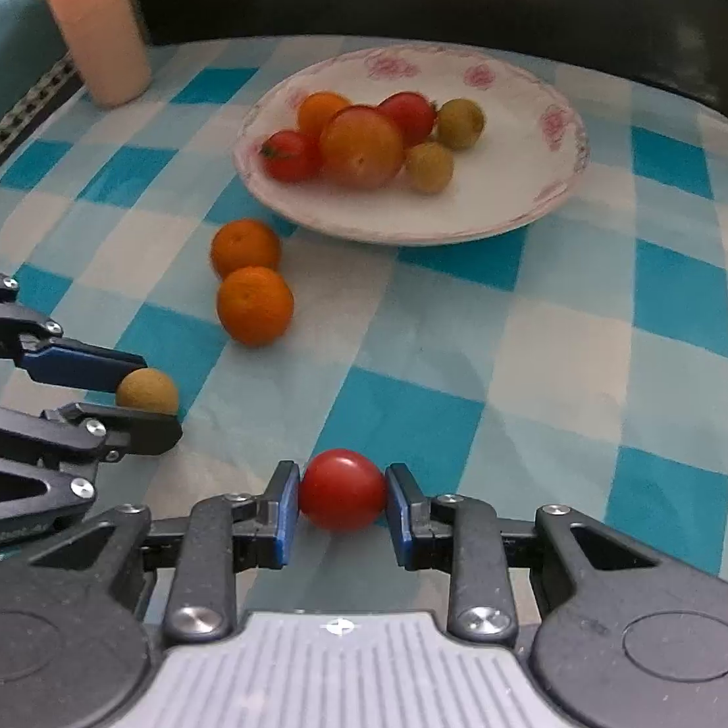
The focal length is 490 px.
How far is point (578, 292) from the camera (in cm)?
20.2
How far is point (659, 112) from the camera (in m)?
0.256
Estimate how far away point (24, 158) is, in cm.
32.5
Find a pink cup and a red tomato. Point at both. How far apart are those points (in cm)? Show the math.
Pink cup: at (90, 3), depth ≈ 25.8 cm
Red tomato: at (341, 488), depth ≈ 13.5 cm
Gap across the image ≈ 35.4 cm
Depth gap = 25.8 − 13.5 = 12.3 cm
Straight-line distance = √(gap across the image² + depth gap²) = √(35.4² + 12.3²) = 37.5 cm
